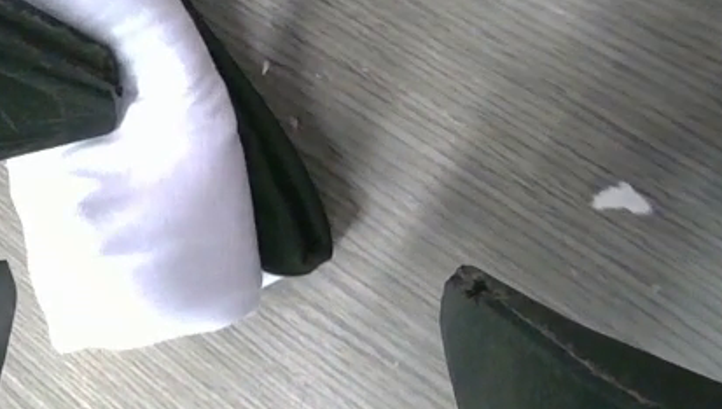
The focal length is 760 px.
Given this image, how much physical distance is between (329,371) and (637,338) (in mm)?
73

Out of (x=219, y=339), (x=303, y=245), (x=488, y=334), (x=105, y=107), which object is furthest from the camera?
(x=219, y=339)

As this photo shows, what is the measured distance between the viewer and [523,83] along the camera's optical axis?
0.535ft

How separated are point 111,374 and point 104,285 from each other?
80mm

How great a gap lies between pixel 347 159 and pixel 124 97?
0.177ft

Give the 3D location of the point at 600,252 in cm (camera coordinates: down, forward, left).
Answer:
(1.0, 16.8, -4.9)

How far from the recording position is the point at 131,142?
0.518 feet

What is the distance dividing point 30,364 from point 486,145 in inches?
6.50

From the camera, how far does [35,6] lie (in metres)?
0.15

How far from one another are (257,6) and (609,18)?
2.97 inches

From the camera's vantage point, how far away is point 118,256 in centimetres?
15.7

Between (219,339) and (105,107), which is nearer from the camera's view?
(105,107)

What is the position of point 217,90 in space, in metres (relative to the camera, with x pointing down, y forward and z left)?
(-0.025, 0.162, 0.031)

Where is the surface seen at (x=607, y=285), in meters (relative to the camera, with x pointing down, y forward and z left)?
(0.017, 0.170, -0.051)

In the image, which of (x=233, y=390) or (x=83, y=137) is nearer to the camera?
(x=83, y=137)

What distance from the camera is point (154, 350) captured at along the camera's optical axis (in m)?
0.22

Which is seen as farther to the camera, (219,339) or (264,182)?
(219,339)

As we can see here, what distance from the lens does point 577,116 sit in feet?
0.53

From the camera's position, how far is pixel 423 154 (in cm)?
17.4

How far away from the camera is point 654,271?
6.53 inches

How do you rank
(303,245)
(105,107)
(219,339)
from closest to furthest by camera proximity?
(105,107)
(303,245)
(219,339)

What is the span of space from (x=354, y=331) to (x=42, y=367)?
11.2 centimetres

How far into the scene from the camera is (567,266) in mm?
171
